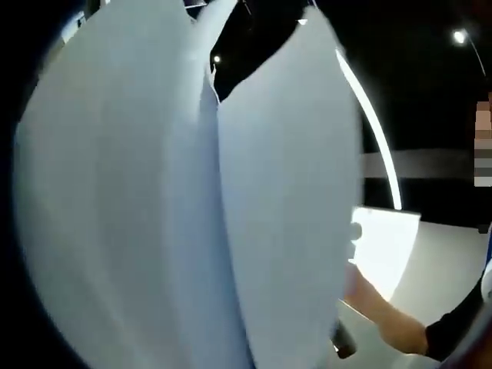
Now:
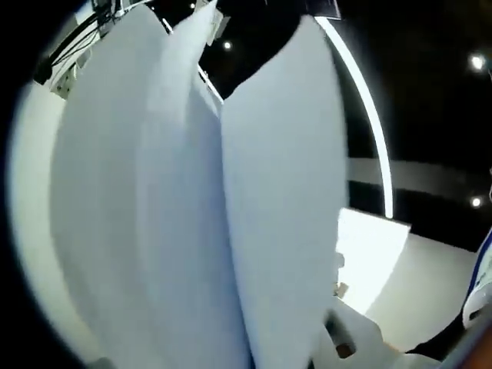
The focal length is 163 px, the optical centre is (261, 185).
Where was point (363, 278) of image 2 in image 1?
[379, 273]
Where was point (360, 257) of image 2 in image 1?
[374, 252]
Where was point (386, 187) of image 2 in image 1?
[391, 178]
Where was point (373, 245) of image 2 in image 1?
[385, 238]
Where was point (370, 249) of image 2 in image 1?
[383, 243]
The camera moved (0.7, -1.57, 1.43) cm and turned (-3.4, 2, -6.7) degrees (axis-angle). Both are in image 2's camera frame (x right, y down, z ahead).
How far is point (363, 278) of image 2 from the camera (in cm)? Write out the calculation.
Match in image 1: (379, 273)
Lens distortion: too large to triangulate
Depth ~ 183.5 cm
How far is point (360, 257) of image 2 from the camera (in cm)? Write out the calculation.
Match in image 1: (374, 252)
Lens distortion: too large to triangulate
Depth ~ 215.1 cm
